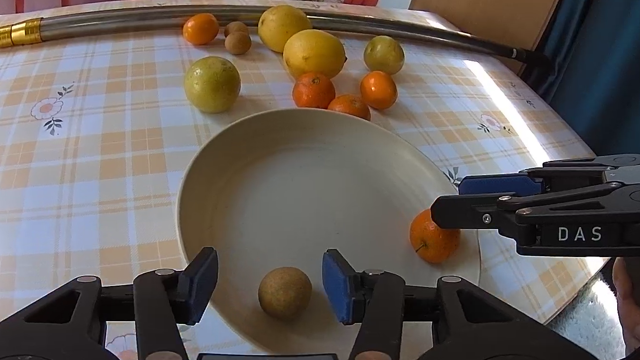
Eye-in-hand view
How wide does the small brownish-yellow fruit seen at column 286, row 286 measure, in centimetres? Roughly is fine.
3 cm
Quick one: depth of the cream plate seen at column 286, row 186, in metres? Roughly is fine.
0.25 m
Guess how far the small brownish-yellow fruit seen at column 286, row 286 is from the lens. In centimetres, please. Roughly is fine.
17 cm
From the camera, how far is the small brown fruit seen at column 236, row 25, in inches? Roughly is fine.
15 in
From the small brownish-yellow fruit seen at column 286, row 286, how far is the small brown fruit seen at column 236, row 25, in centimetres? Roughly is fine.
30 cm
